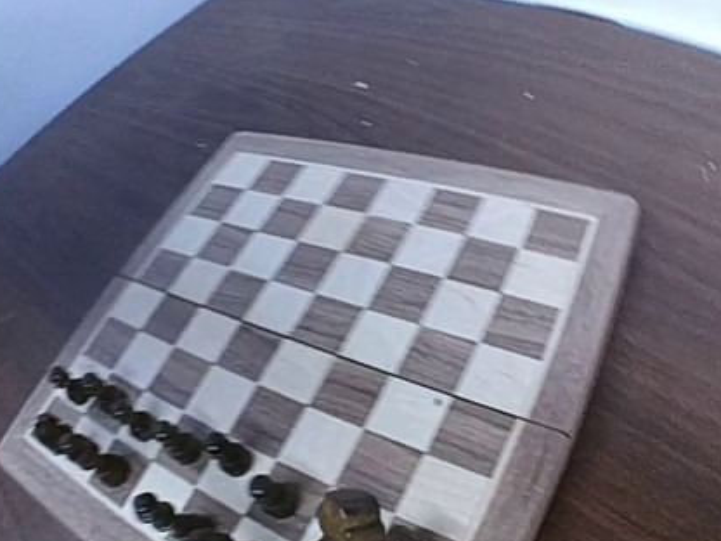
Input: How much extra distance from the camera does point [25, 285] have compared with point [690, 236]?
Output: approx. 12.8 cm
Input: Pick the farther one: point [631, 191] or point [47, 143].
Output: point [47, 143]
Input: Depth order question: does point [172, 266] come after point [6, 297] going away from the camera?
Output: no
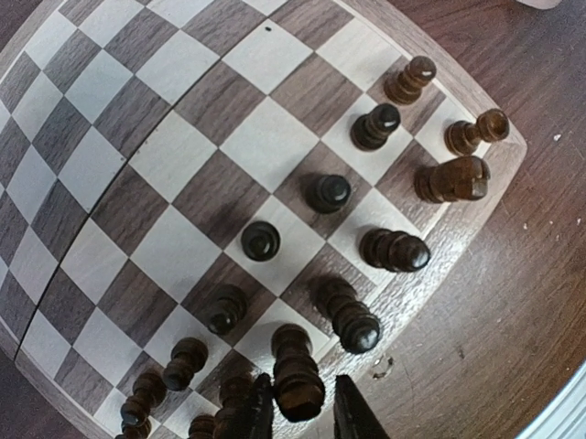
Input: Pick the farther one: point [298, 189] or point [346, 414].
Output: point [298, 189]
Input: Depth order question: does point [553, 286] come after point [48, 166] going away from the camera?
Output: yes
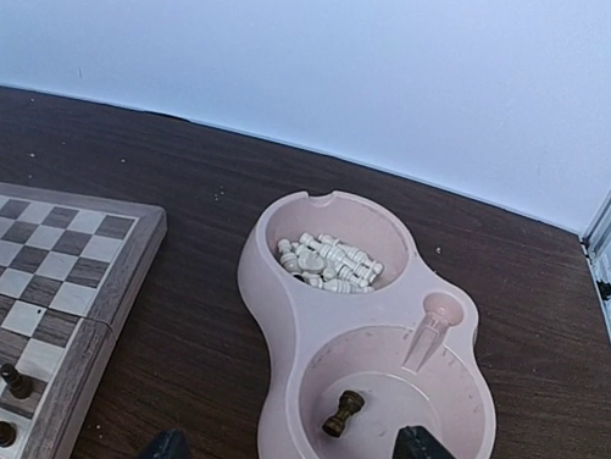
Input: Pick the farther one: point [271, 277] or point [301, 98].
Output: point [301, 98]
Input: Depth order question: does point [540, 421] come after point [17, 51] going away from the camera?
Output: no
